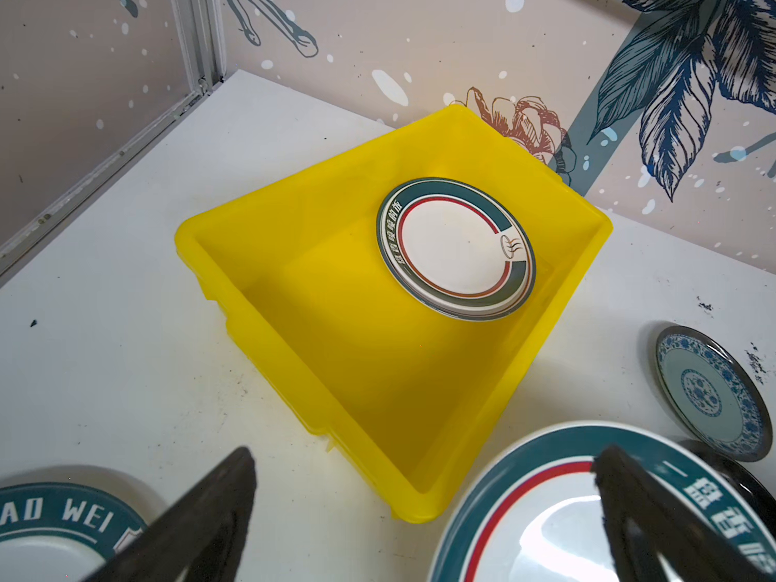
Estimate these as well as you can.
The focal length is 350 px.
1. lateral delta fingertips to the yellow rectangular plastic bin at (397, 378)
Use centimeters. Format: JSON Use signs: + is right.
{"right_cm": -2.5}
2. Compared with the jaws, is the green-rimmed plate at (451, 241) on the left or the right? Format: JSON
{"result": "right"}
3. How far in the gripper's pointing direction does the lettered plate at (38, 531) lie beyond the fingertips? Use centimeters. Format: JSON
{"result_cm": 5.4}
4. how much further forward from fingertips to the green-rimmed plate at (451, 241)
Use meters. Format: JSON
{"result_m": 0.328}
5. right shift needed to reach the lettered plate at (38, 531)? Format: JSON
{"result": false}
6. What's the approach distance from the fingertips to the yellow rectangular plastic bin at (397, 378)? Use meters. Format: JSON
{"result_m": 0.183}
